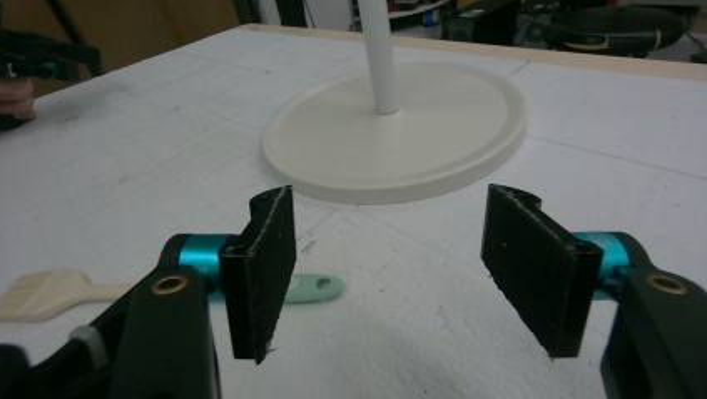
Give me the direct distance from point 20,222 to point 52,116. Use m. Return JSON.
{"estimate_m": 0.277}

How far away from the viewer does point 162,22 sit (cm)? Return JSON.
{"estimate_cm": 177.0}

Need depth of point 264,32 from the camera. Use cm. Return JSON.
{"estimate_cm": 64.4}

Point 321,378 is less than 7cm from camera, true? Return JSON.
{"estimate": false}

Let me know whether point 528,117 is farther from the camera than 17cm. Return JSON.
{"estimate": true}

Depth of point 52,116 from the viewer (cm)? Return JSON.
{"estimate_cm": 47.8}

